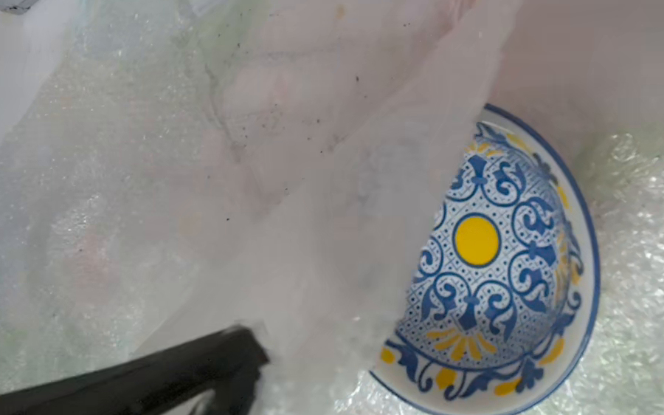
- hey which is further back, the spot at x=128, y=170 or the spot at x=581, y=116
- the spot at x=128, y=170
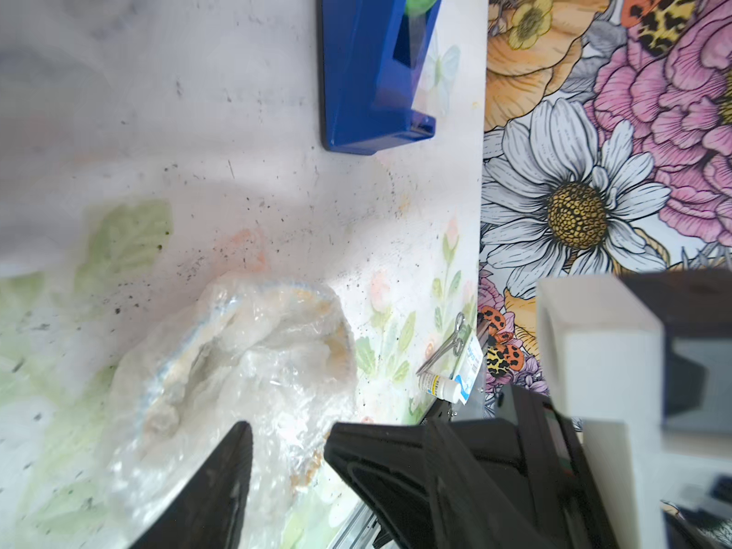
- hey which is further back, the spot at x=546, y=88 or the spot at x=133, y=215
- the spot at x=546, y=88
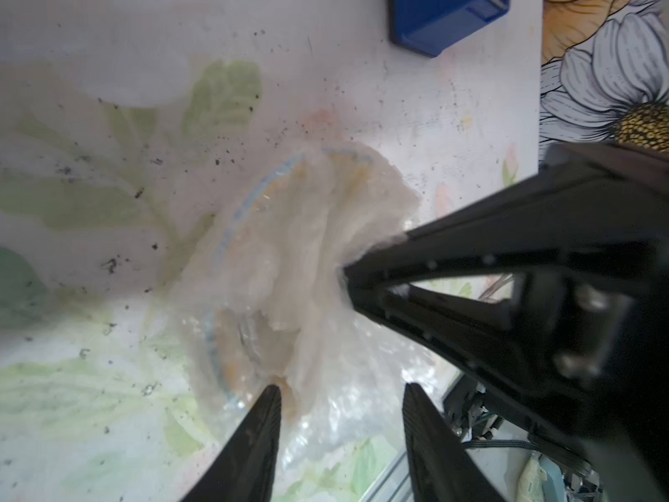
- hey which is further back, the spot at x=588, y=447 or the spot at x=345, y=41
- the spot at x=345, y=41
